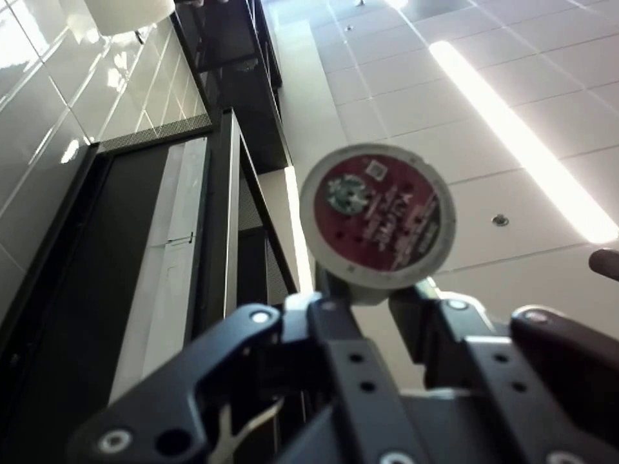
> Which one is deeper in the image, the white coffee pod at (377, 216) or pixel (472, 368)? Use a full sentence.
Checking pixel (472, 368) against the white coffee pod at (377, 216), the farther from the camera turns out to be the white coffee pod at (377, 216).
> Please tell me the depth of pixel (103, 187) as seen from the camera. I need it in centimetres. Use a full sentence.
The camera is separated from pixel (103, 187) by 88.4 cm.
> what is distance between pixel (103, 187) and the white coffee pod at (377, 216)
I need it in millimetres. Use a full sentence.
The distance separating pixel (103, 187) and the white coffee pod at (377, 216) is roughly 857 mm.
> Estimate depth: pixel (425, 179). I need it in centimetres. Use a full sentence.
The distance between the lens and pixel (425, 179) is 14.2 cm.
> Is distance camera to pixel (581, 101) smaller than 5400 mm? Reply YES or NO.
YES.
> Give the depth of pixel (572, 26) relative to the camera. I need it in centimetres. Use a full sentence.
Measured from the camera, pixel (572, 26) is 297.5 cm away.
